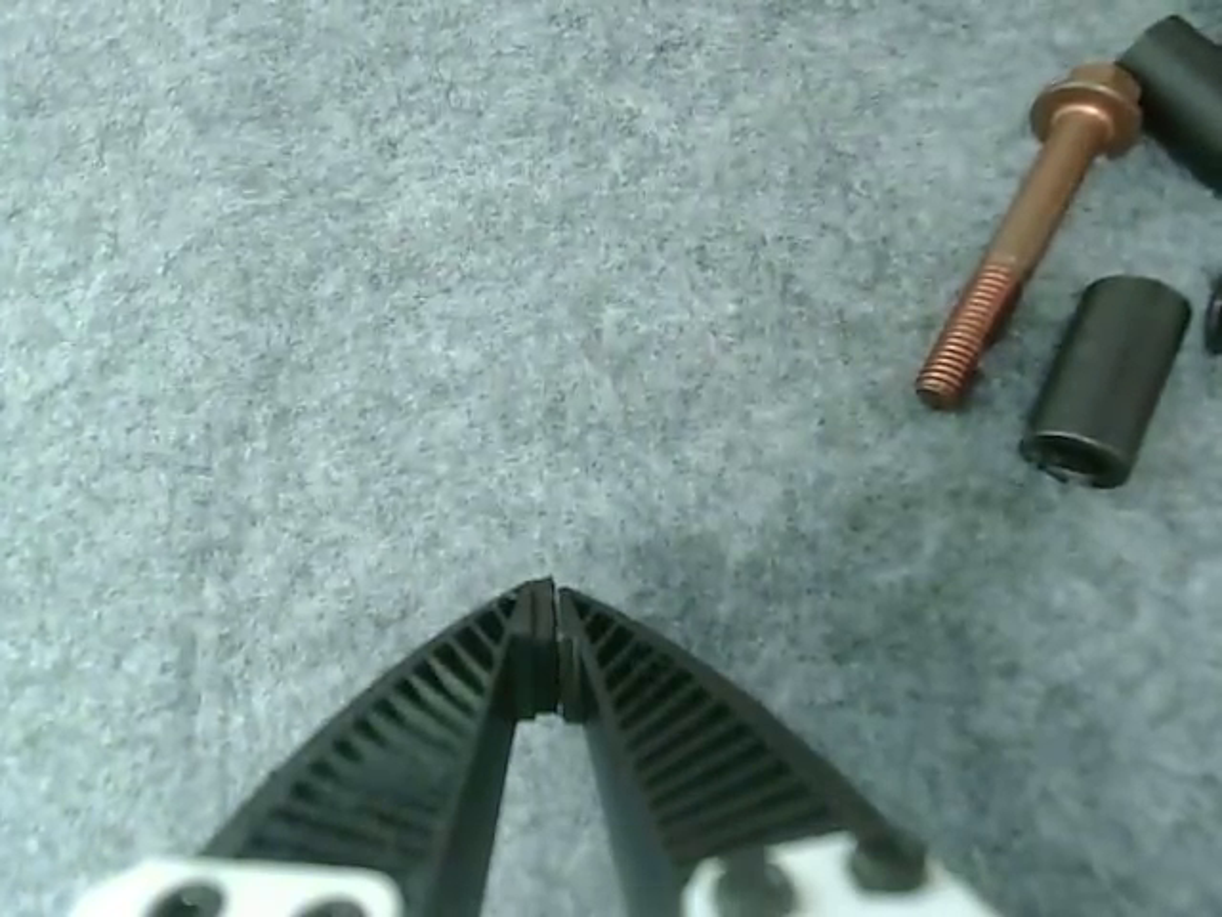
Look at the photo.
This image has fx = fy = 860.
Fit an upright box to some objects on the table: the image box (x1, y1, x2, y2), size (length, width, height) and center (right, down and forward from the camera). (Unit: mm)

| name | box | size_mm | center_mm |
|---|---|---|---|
| copper flanged bolt | [915, 63, 1142, 411] | [75, 19, 16] | [77, -43, 167] |

